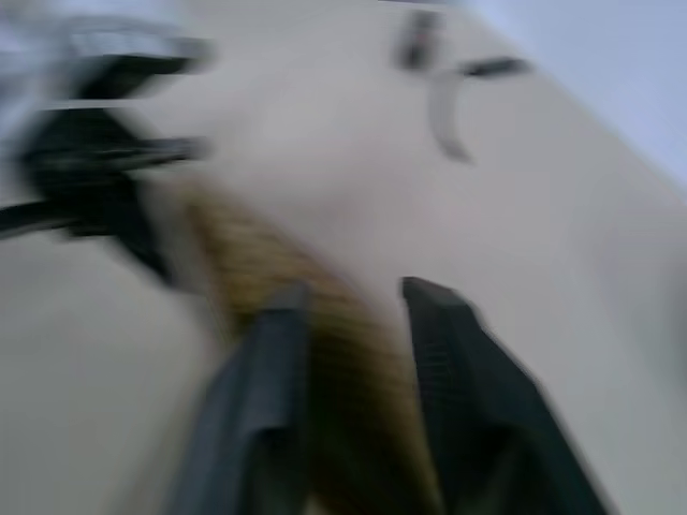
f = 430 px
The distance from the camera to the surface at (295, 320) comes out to 7.7 cm.
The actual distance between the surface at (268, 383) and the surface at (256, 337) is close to 1.0 cm.
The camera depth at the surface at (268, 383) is 6.3 cm.
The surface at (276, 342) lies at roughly 7.0 cm from the camera.
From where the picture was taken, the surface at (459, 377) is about 6.7 cm away.
